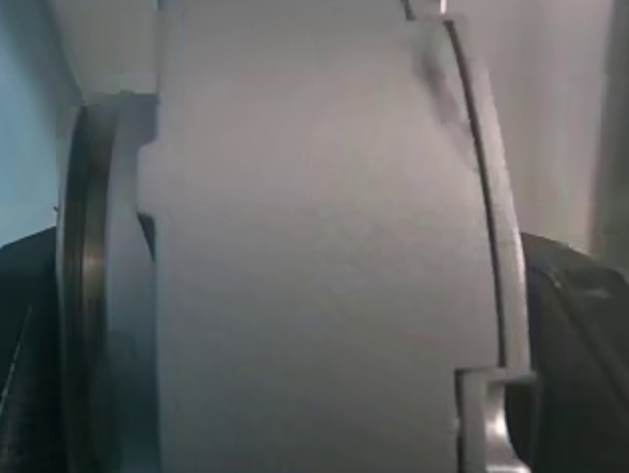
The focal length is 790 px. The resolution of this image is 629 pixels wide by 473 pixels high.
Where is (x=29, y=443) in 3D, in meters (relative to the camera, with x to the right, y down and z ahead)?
(-0.026, 0.019, 0.070)

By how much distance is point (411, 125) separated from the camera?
0.072 metres

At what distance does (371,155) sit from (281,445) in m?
0.026

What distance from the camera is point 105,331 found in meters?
0.074

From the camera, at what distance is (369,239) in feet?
0.226

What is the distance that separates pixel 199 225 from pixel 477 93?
0.097 feet

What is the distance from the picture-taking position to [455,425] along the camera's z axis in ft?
0.227

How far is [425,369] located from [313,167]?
20 millimetres

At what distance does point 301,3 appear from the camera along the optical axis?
0.080 meters

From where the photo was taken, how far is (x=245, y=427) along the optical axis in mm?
66

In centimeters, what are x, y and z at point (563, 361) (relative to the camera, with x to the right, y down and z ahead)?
(2.2, 1.1, 7.7)

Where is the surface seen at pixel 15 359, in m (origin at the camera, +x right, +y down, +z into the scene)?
(-0.027, 0.011, 0.068)

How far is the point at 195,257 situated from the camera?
6.6 centimetres

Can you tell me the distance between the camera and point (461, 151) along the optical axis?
0.236 feet

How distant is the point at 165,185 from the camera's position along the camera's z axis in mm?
67

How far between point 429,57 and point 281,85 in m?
0.014
